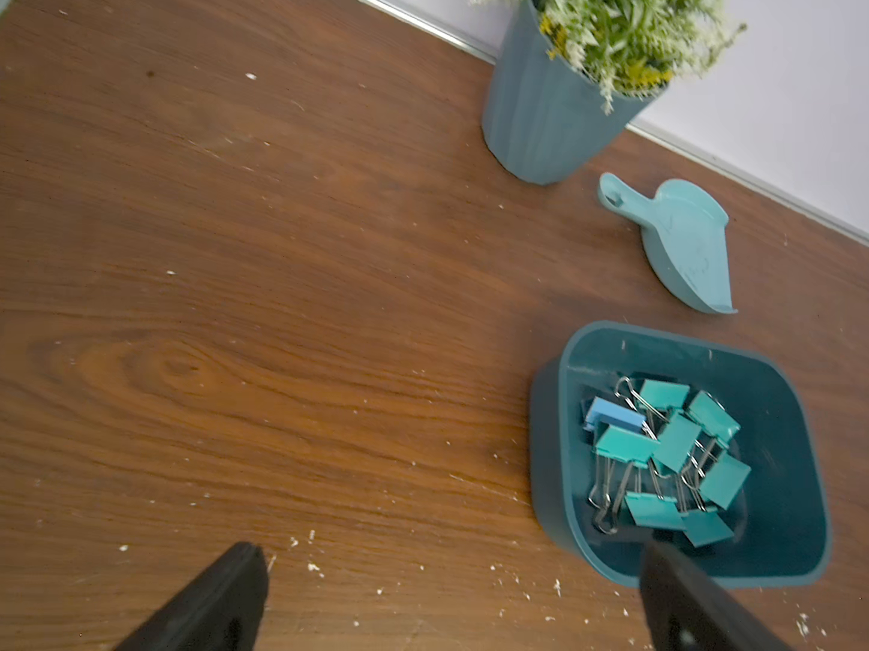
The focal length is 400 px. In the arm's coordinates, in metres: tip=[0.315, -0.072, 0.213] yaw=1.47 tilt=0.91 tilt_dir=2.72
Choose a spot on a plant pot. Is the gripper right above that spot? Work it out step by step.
Plant pot: pixel (549, 127)
Spot straight below the gripper: (337, 506)
Gap right in the picture ≈ 0.137 m
Gap up in the picture ≈ 0.270 m
Picture right, in the arm's axes = (cos(yaw), sin(yaw)) = (cos(1.47), sin(1.47)) = (0.101, 0.995)
Picture up, in the arm's axes = (-sin(yaw), cos(yaw)) = (-0.995, 0.101)
Move = gap right × picture right + gap up × picture up = 0.137 × (0.101, 0.995) + 0.270 × (-0.995, 0.101) = (-0.255, 0.164) m
Goal = tip + move = (0.315, -0.072) + (-0.255, 0.164) = (0.060, 0.092) m
Distance to move = √((-0.255)² + 0.164²) = 0.303 m
Lined up (within 0.02 m)? 0.303 ≥ 0.02, so no
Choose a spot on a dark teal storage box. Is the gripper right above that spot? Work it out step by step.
Dark teal storage box: pixel (776, 552)
Spot straight below the gripper: (337, 506)
Gap right in the picture ≈ 0.347 m
Gap up in the picture ≈ -0.038 m
Picture right, in the arm's axes = (cos(yaw), sin(yaw)) = (cos(1.47), sin(1.47)) = (0.101, 0.995)
Picture up, in the arm's axes = (-sin(yaw), cos(yaw)) = (-0.995, 0.101)
Move = gap right × picture right + gap up × picture up = 0.347 × (0.101, 0.995) + (-0.038) × (-0.995, 0.101) = (0.073, 0.341) m
Goal = tip + move = (0.315, -0.072) + (0.073, 0.341) = (0.388, 0.269) m
Distance to move = √(0.073² + 0.341²) = 0.349 m
Lined up (within 0.02 m)? 0.349 ≥ 0.02, so no
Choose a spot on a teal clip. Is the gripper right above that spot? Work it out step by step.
Teal clip: pixel (704, 409)
Spot straight below the gripper: (337, 506)
Gap right in the picture ≈ 0.325 m
Gap up in the picture ≈ 0.071 m
Picture right, in the arm's axes = (cos(yaw), sin(yaw)) = (cos(1.47), sin(1.47)) = (0.101, 0.995)
Picture up, in the arm's axes = (-sin(yaw), cos(yaw)) = (-0.995, 0.101)
Move = gap right × picture right + gap up × picture up = 0.325 × (0.101, 0.995) + 0.071 × (-0.995, 0.101) = (-0.038, 0.331) m
Goal = tip + move = (0.315, -0.072) + (-0.038, 0.331) = (0.277, 0.259) m
Distance to move = √((-0.038)² + 0.331²) = 0.333 m
Lined up (within 0.02 m)? 0.333 ≥ 0.02, so no
